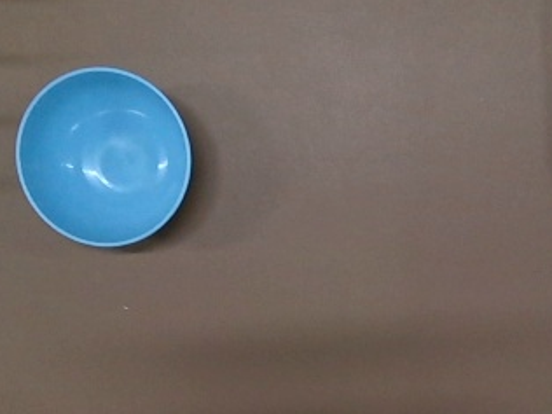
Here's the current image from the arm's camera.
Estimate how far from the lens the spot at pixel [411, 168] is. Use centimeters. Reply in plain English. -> The range from the camera to the spot at pixel [411, 168] is 55.9 centimeters.
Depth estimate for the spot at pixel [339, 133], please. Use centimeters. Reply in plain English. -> Relative to the camera, the spot at pixel [339, 133] sits at a depth of 56.4 centimeters.
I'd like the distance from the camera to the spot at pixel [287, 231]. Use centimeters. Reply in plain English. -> The z-distance from the camera to the spot at pixel [287, 231] is 57.0 centimeters.
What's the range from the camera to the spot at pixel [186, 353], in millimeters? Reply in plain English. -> The camera is separated from the spot at pixel [186, 353] by 581 millimeters.
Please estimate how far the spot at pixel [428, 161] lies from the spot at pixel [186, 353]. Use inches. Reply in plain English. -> Measured in 3D, the distance from the spot at pixel [428, 161] to the spot at pixel [186, 353] is 10.3 inches.
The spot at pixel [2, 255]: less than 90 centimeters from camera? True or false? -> true
